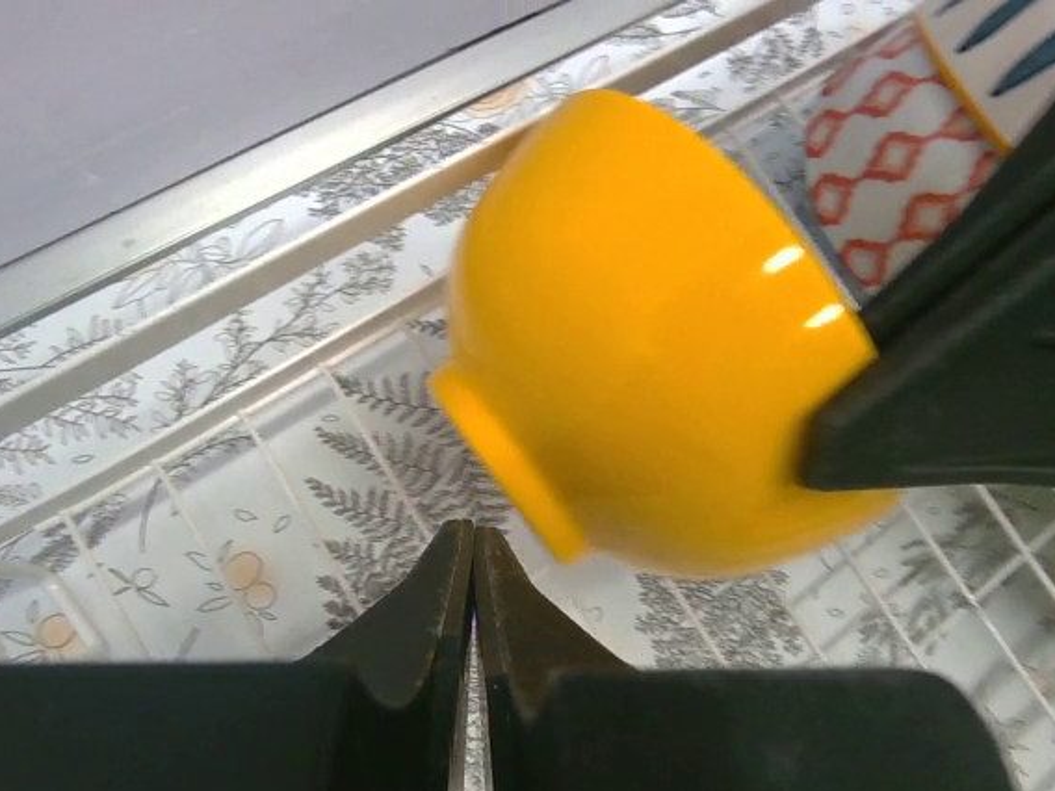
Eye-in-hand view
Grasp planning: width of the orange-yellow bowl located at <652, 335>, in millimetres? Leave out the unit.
67
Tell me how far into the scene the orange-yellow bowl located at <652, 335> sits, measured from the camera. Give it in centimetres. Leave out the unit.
11.4
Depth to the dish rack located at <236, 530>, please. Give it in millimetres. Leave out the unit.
237
